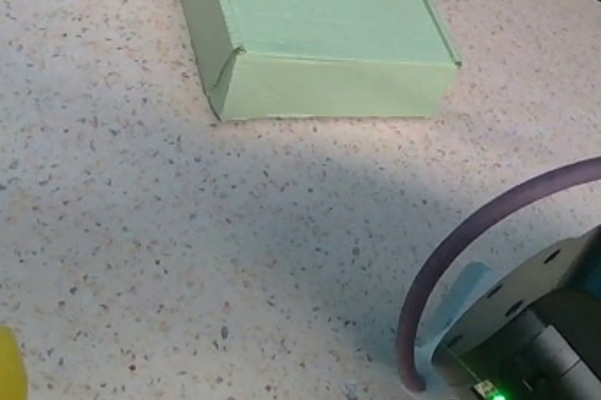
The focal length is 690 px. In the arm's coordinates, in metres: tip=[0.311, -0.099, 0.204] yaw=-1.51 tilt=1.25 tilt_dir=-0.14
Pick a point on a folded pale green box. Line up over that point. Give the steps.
Folded pale green box: at (318, 36)
Going straight down, the gripper lands: below the picture
Offset right in the picture ~ 0.059 m
Offset up in the picture ~ 0.238 m
Picture right, in the arm's axes = (cos(yaw), sin(yaw)) = (cos(-1.51), sin(-1.51)) = (0.061, -0.998)
Picture up, in the arm's axes = (-sin(yaw), cos(yaw)) = (0.998, 0.061)
Move = offset right * picture right + offset up * picture up = 0.059 * (0.061, -0.998) + 0.238 * (0.998, 0.061) = (0.241, -0.044) m
Target = tip + move = (0.311, -0.099) + (0.241, -0.044) = (0.552, -0.143) m
Length of the move = sqrt(0.241**2 + (-0.044)**2) = 0.245 m
Lined up before the move (within 0.02 m)? 0.245 >= 0.02, so no
